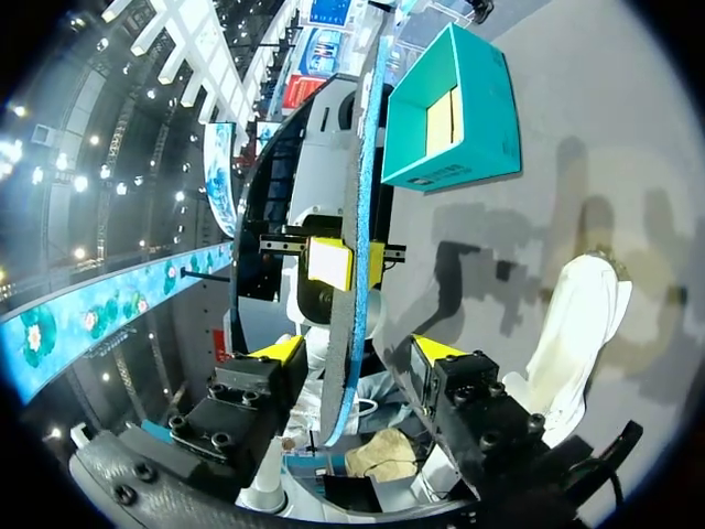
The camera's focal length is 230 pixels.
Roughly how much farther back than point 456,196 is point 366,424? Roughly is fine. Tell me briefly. Approximately 64cm.
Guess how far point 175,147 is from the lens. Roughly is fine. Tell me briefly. Maybe 444cm.
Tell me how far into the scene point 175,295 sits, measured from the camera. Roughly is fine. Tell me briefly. Maybe 544cm.
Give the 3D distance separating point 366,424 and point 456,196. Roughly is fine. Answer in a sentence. I'd say 136cm.
